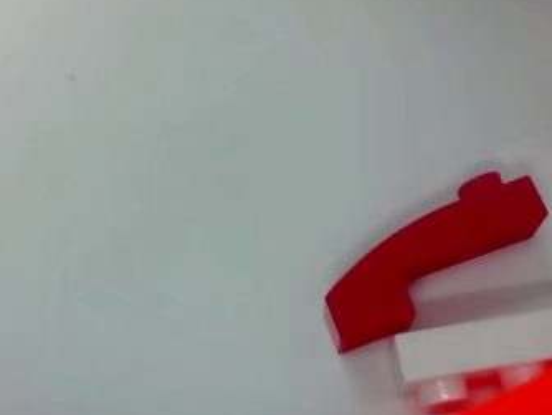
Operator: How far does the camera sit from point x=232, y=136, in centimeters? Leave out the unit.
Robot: 22.5
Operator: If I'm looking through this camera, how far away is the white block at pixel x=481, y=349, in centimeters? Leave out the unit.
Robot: 19.5
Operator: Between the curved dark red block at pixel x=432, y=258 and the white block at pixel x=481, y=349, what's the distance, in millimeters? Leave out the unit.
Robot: 20
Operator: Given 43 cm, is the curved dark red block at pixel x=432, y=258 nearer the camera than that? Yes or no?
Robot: yes
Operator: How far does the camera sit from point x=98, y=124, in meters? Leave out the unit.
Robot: 0.227
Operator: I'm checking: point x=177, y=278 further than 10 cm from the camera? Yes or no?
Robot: yes
